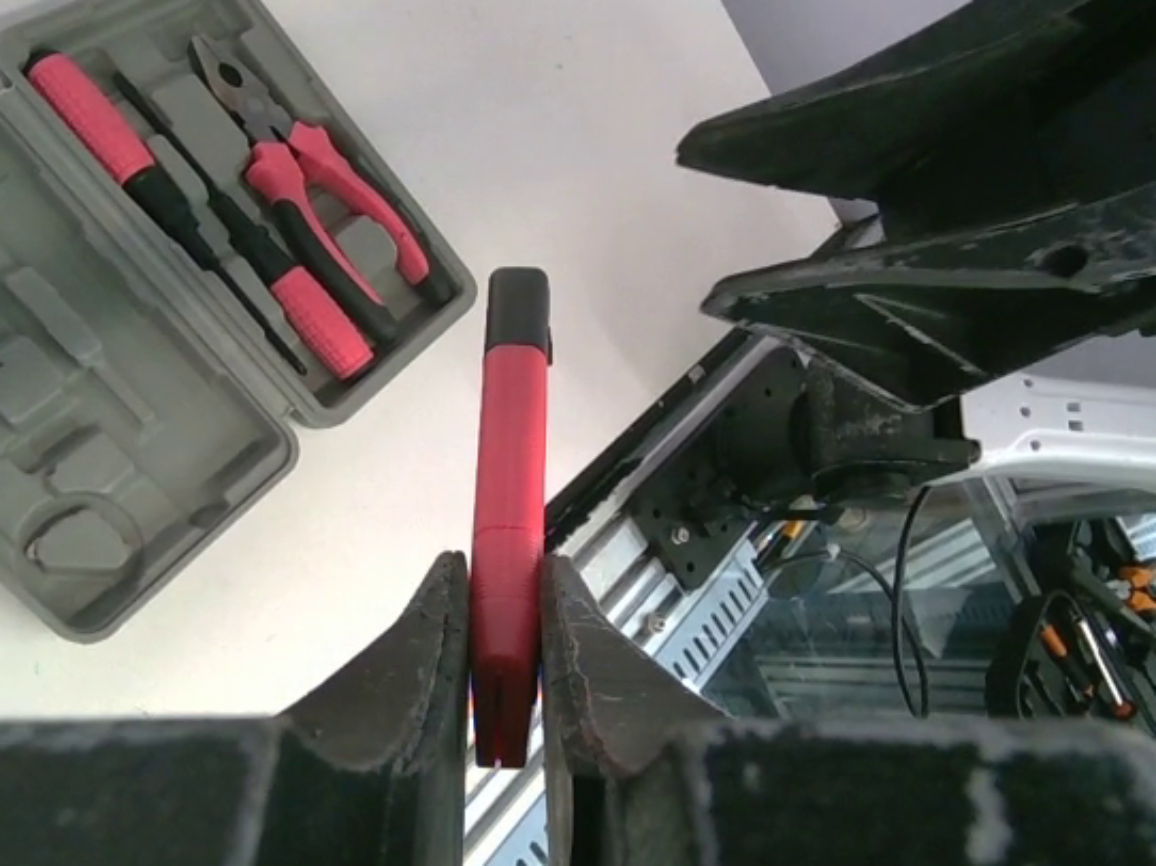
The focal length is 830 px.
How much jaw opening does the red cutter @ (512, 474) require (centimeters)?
1.4

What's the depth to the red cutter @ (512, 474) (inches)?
6.3

